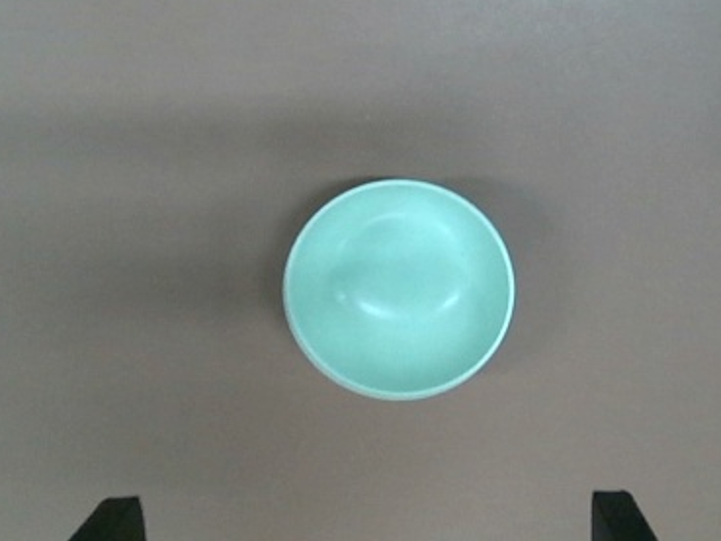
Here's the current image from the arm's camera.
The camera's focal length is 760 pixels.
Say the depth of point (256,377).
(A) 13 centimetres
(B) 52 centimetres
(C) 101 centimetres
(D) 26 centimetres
B
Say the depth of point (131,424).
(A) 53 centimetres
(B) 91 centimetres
A
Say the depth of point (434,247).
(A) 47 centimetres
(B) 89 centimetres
A
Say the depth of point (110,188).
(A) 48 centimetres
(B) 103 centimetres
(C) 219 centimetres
A
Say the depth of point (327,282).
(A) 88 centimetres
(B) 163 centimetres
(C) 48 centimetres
C
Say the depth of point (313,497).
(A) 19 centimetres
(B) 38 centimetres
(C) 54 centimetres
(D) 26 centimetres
C
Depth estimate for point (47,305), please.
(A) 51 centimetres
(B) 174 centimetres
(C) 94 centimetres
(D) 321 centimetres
A
